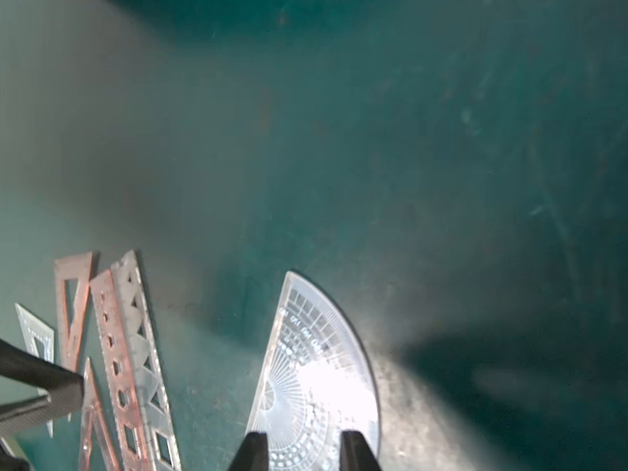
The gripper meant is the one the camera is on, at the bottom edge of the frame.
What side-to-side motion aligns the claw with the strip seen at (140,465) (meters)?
left by 0.094 meters
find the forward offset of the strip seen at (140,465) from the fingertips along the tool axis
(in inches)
~3.0 inches
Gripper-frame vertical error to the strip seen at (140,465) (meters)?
down by 0.115 meters
